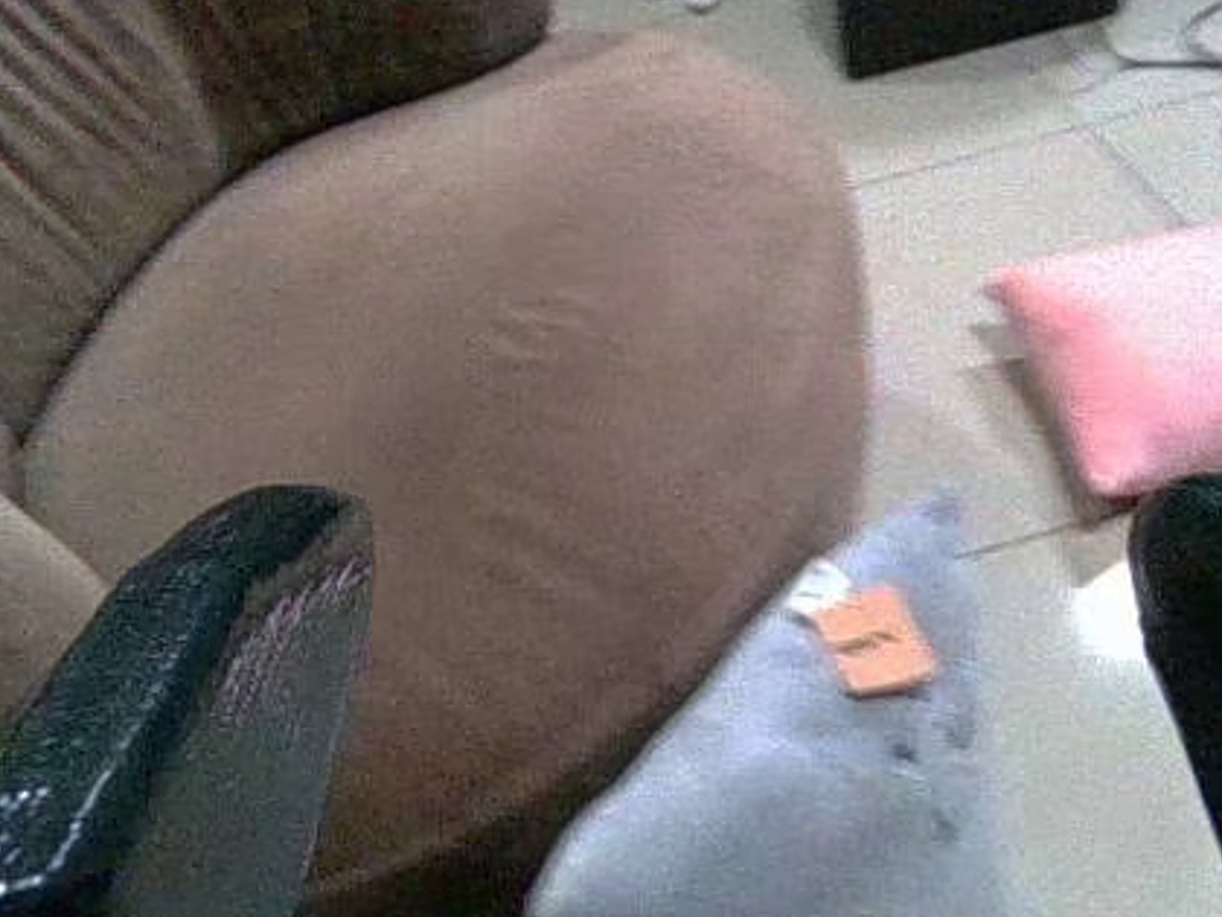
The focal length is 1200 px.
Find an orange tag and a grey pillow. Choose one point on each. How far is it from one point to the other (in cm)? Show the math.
Orange tag: pixel (874, 641), depth ≈ 53.1 cm
Grey pillow: pixel (784, 883), depth ≈ 49.2 cm
Difference in the image plane ≈ 10.3 cm
Depth difference = 53.1 − 49.2 = 3.9 cm
Distance = √(difference in the image plane² + depth difference²) = √(10.3² + 3.9²) = 11.0 cm
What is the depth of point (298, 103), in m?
0.939
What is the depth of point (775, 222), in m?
0.736
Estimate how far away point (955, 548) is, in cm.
58.9
